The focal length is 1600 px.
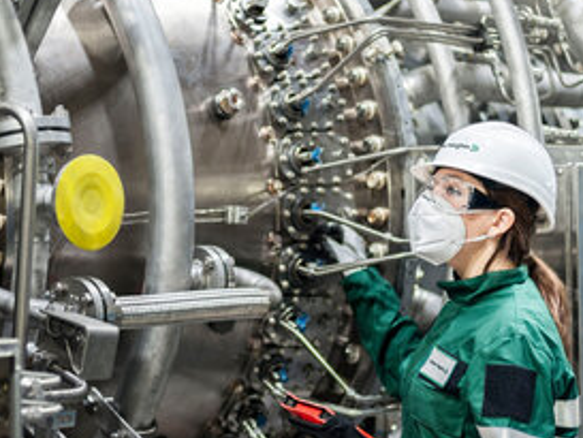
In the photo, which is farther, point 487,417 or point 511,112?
point 511,112

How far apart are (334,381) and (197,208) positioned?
1.81 ft

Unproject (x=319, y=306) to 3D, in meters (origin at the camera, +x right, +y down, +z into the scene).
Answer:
(0.06, 0.18, 3.25)

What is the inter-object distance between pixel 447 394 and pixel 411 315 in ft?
2.38

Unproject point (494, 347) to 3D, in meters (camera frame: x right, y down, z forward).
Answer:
(0.33, 0.21, 2.63)

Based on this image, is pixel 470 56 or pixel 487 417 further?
pixel 470 56

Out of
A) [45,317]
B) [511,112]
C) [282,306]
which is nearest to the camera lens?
[45,317]

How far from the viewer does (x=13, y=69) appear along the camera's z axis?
93.9 inches

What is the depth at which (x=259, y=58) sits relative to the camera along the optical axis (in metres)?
3.18

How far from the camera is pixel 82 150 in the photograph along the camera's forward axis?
282cm

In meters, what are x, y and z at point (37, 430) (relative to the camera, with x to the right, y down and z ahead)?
(-0.36, 0.30, 2.23)

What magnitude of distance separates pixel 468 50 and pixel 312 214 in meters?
0.55

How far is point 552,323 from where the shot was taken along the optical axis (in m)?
2.74

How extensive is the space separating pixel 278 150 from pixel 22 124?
1019 millimetres

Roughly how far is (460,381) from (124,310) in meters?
0.58

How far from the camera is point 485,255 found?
2780mm

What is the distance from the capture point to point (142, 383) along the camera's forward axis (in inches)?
106

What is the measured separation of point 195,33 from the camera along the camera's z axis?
3.12 m

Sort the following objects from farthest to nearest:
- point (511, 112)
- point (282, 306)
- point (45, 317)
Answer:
point (511, 112)
point (282, 306)
point (45, 317)

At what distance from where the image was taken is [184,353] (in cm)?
304

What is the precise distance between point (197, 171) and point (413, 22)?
22.2 inches

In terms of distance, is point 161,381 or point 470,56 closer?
point 161,381

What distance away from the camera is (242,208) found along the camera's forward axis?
3.08 meters
